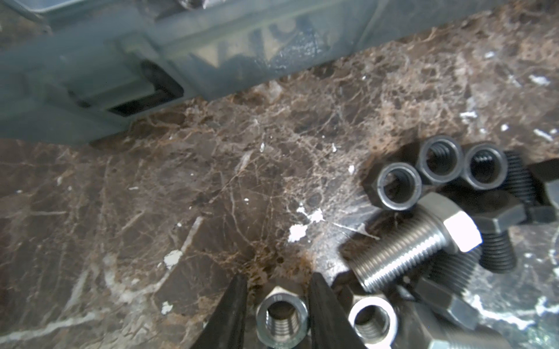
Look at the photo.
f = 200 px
What is the 3D position of the silver screw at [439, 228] relative to the camera, given as x, y, z in cm with axes x right, y down, z forward? [6.6, 2.1, 8.0]
